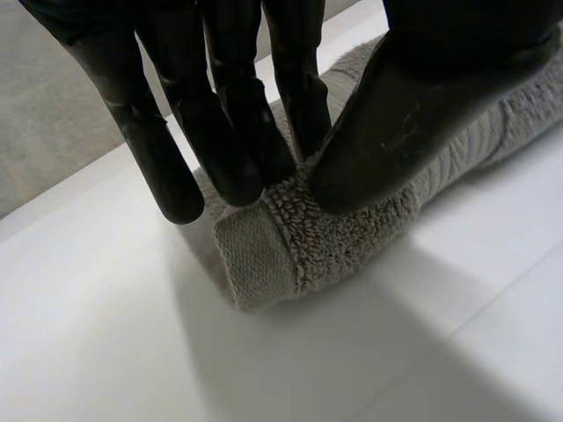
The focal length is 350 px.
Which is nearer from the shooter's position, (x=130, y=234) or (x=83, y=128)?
(x=130, y=234)

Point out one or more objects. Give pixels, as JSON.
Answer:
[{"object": "towel", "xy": [298, 247]}]

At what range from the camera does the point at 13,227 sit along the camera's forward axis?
44.0 cm

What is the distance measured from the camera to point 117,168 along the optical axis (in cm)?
43.9

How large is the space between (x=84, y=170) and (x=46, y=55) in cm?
15.9

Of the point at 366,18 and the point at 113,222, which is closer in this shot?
the point at 113,222

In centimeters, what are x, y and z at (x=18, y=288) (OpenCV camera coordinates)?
(-21.0, 6.0, 27.2)

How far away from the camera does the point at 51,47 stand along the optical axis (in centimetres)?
46.1

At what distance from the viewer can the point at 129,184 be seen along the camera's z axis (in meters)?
0.35

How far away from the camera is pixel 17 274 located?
0.29 m

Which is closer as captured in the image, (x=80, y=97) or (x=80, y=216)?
(x=80, y=216)

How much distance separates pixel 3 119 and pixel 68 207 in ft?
0.74

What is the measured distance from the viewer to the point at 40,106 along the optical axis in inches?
18.92

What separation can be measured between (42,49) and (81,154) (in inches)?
5.72

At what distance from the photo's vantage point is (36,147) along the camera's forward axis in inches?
19.53

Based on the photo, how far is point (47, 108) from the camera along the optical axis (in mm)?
484

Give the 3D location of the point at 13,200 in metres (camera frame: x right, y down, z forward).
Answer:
(-0.399, -0.021, 0.508)

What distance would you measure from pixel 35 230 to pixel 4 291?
0.294 ft
